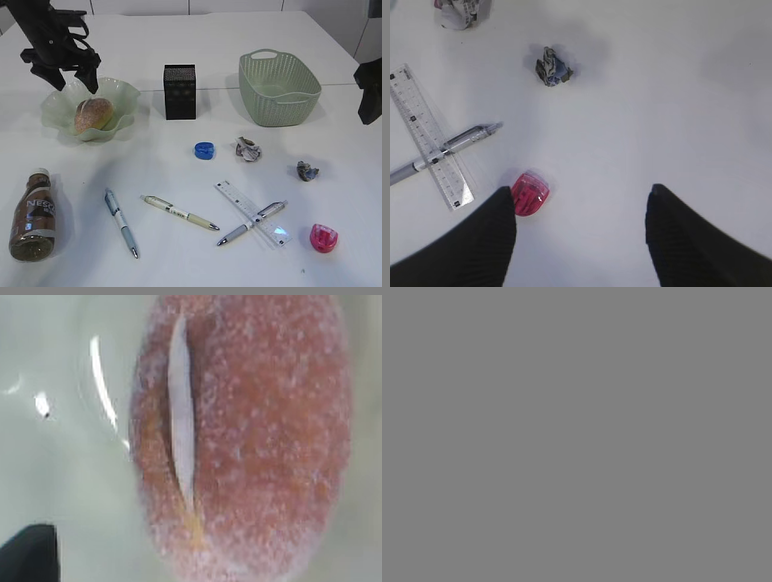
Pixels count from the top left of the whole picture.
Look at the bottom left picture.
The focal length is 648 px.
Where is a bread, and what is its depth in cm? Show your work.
Location: (242, 414)
Edge pixels: (130, 411), (351, 411)
Size in pixels = 351 − 130 = 221 px
Real size ≈ 5.7 cm
Depth = focal length × real size / size in pixels = 648 × 5.7 / 221 = 16.7 cm
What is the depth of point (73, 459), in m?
0.222
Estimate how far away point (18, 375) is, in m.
0.216
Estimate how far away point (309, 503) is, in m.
0.168
